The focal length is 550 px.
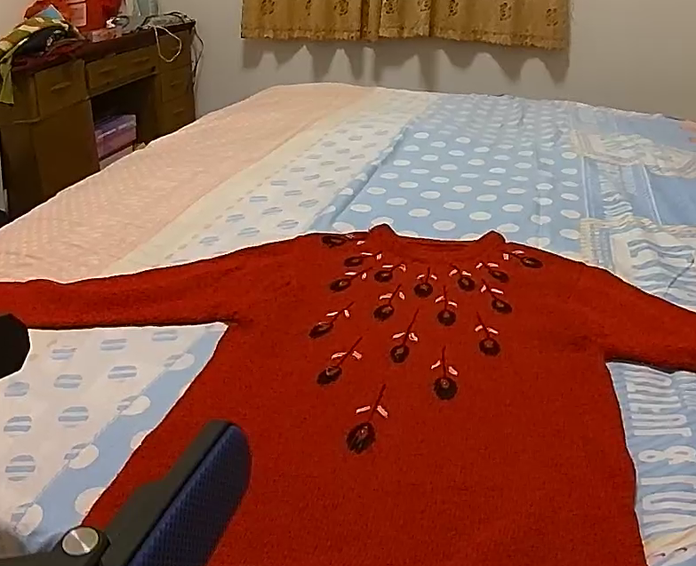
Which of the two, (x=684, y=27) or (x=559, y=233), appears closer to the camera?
(x=559, y=233)

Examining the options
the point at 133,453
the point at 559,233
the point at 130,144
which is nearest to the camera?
the point at 133,453

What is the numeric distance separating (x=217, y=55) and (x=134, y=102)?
496 millimetres

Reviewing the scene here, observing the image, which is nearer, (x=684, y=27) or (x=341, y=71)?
(x=684, y=27)

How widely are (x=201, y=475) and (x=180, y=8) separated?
293.4 centimetres

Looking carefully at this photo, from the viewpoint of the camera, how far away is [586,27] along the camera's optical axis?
1976 mm

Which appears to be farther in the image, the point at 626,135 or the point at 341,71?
the point at 341,71

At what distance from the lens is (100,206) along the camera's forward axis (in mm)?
845

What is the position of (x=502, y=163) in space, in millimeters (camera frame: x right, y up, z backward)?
(281, 221, -971)

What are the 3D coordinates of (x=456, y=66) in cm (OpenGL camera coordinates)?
(44.6, 95.3, -225.4)

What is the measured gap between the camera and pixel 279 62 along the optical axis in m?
2.493

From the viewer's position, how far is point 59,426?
16.42 inches

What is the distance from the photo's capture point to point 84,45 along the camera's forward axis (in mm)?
1857

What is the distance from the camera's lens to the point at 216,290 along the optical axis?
613mm

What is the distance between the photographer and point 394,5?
84.58 inches

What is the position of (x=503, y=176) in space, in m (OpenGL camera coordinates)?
(0.264, 0.184, -0.908)

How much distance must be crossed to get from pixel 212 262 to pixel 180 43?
216.9 centimetres

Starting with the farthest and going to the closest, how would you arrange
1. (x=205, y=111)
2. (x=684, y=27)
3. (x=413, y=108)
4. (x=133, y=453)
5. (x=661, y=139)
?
(x=205, y=111)
(x=684, y=27)
(x=413, y=108)
(x=661, y=139)
(x=133, y=453)

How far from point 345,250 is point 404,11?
1.848m

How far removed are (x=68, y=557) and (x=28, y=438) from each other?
0.408 metres

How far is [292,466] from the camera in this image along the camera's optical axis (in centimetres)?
37.0

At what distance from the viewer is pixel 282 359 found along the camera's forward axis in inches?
19.43

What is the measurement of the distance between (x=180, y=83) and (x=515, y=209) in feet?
7.320
